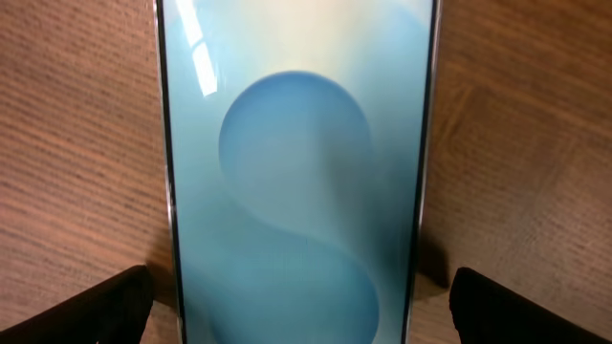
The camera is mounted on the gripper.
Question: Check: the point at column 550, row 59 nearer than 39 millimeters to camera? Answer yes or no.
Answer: No.

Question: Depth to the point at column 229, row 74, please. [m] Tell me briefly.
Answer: The z-distance from the camera to the point at column 229, row 74 is 0.083 meters.

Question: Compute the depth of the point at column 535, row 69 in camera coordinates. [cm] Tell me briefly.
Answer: The camera sees the point at column 535, row 69 at a depth of 8.8 centimeters.

